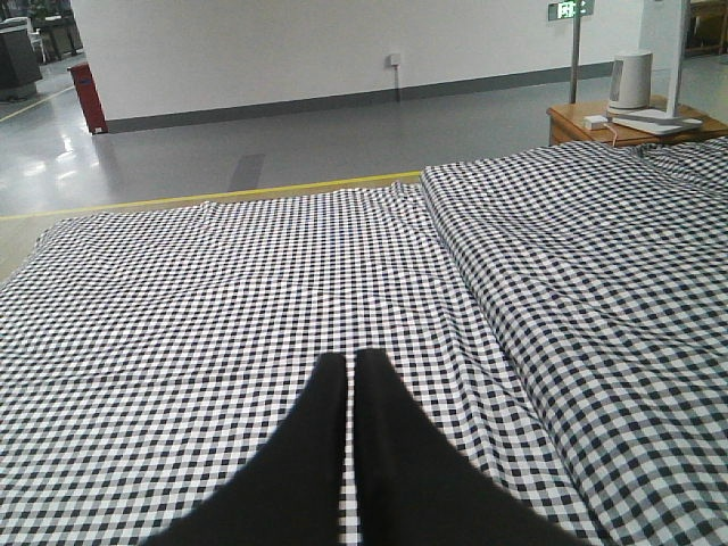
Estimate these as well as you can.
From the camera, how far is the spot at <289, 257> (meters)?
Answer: 1.204 m.
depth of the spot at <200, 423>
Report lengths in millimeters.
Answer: 780 mm.
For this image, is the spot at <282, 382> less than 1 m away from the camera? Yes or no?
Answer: Yes.
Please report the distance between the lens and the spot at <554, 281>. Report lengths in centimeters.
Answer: 86.6 cm.
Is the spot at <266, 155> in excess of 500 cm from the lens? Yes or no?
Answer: No.
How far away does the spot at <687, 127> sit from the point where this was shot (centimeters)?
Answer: 163.9 cm.
